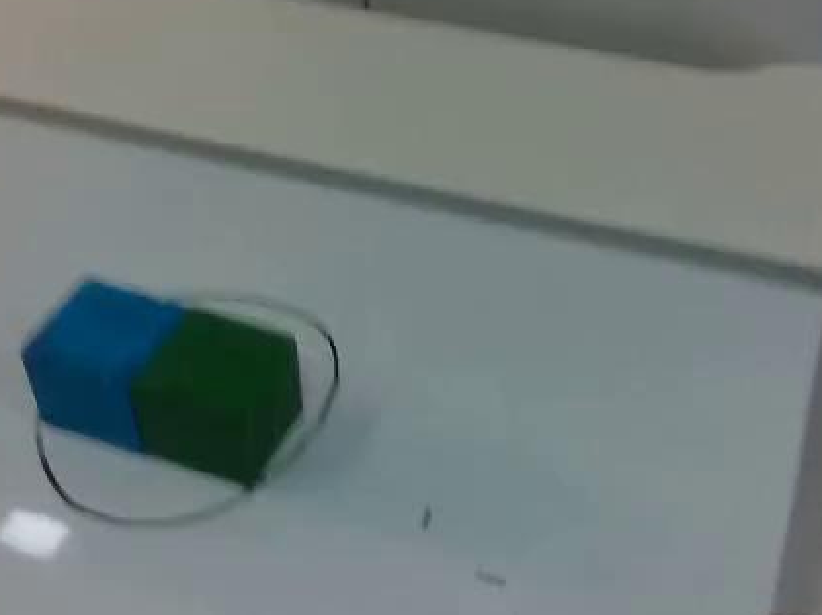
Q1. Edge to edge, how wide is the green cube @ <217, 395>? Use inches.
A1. The green cube @ <217, 395> is roughly 2.6 in across.

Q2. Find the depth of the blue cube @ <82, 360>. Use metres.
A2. The blue cube @ <82, 360> is at a depth of 0.462 m.

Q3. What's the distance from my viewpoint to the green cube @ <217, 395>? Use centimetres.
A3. The distance from the camera to the green cube @ <217, 395> is 45.0 cm.

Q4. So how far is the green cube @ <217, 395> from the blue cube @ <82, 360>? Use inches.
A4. The real-world distance between the green cube @ <217, 395> and the blue cube @ <82, 360> is approximately 2.2 in.

